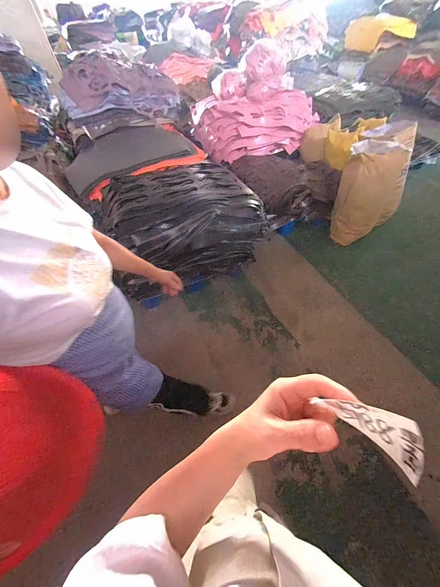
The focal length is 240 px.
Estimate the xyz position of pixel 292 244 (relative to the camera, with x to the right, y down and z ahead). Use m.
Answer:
(0.657, -0.445, 2.131)

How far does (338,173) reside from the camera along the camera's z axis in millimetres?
2059

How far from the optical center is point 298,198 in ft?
6.108

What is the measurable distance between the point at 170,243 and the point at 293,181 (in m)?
1.132

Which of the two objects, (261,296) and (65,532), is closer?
(65,532)

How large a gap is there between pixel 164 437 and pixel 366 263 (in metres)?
2.014

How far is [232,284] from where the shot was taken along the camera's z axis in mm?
1765

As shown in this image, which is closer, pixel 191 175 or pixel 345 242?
pixel 191 175

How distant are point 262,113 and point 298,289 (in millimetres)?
1621

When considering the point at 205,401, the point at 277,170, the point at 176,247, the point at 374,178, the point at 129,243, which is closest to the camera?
the point at 205,401

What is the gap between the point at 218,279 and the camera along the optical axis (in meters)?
1.730

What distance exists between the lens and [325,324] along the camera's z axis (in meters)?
1.666

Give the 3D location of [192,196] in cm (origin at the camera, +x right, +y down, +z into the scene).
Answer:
(-16.2, -56.3, 137.3)

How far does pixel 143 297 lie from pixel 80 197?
1.080 meters

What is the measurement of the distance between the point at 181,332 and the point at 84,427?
3.508 ft

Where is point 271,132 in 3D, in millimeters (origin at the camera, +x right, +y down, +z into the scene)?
(483, -1519, 2234)

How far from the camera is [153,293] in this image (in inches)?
64.28

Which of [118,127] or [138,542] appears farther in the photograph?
[118,127]

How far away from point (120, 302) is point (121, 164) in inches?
83.66

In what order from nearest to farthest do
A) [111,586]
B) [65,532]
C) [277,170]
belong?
[111,586]
[65,532]
[277,170]

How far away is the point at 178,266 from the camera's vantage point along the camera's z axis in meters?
1.569

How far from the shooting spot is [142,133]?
2147 millimetres

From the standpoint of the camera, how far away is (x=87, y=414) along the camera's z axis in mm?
619
